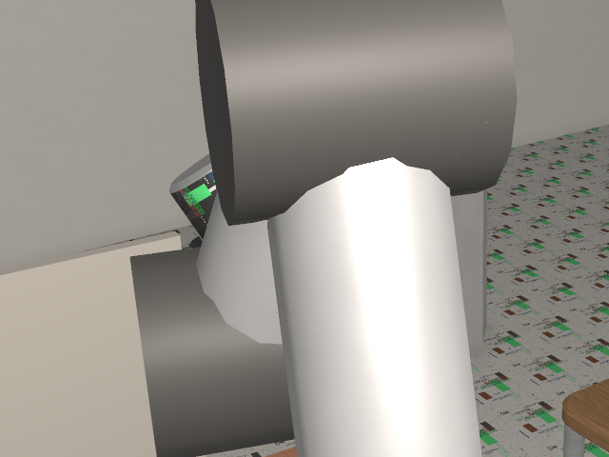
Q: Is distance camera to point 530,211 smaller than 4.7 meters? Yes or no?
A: Yes
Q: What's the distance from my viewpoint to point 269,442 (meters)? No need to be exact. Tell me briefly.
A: Looking through the camera, point 269,442 is about 0.4 meters away.
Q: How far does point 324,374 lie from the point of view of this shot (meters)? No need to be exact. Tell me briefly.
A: The camera is separated from point 324,374 by 0.3 meters.
